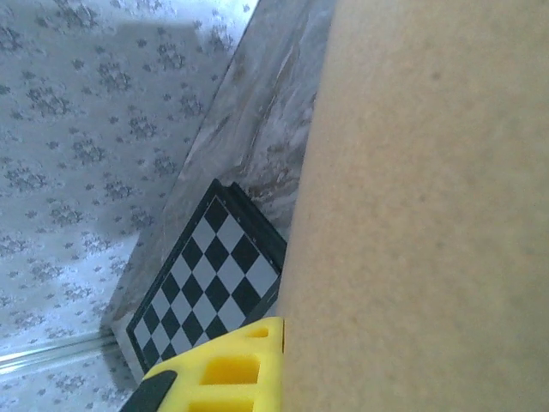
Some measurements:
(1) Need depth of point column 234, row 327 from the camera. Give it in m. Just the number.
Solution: 0.454
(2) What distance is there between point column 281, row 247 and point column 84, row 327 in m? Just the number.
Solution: 0.521
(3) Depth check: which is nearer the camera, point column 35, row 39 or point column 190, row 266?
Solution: point column 35, row 39
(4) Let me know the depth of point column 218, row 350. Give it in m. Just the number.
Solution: 0.070
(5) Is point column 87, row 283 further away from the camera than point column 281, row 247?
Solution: yes
